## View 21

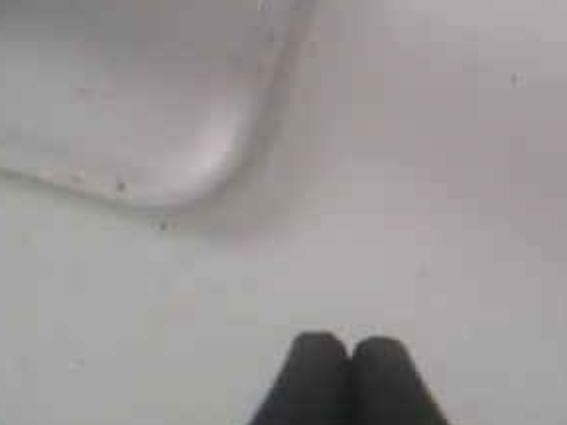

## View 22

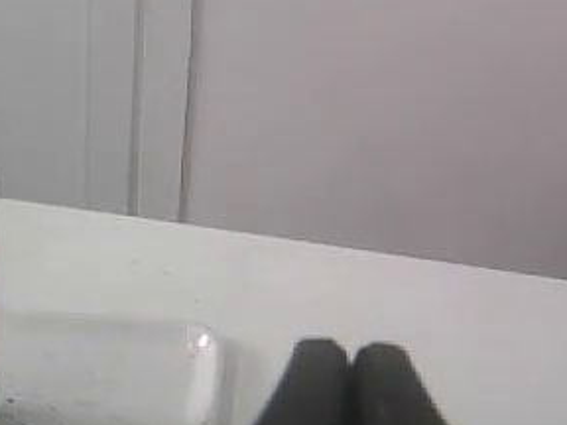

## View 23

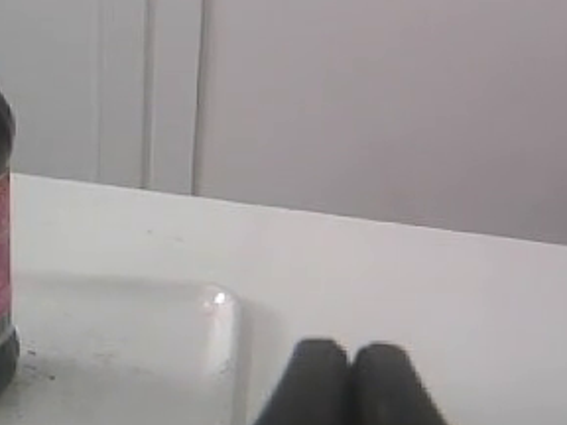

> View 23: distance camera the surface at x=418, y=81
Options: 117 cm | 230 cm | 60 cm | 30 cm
117 cm
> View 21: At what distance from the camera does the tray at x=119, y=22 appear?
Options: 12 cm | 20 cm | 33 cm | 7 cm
33 cm
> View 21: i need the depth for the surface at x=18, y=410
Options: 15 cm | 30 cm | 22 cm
30 cm
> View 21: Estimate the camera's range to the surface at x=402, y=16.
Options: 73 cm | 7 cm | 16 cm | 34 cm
34 cm
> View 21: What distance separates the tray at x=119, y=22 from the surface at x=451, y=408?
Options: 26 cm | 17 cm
17 cm
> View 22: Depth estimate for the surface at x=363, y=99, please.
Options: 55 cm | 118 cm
118 cm
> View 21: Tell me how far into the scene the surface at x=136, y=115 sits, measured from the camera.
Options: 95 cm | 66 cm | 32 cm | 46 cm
32 cm
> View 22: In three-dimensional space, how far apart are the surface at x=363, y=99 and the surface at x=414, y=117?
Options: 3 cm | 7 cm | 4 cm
7 cm
